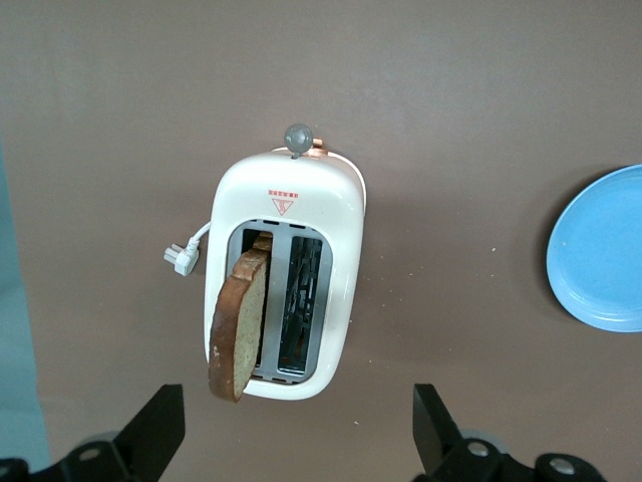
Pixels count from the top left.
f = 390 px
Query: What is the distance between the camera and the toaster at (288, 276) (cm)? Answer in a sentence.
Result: In this image, the depth of the toaster at (288, 276) is roughly 33.4 centimeters.
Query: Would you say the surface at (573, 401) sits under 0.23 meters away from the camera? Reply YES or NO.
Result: NO
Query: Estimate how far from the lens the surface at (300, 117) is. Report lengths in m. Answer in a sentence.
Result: The distance between the lens and the surface at (300, 117) is 0.450 meters.
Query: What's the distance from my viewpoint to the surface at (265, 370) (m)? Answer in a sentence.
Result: The depth of the surface at (265, 370) is 0.357 meters.
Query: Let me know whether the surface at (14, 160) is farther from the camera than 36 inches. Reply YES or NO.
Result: NO
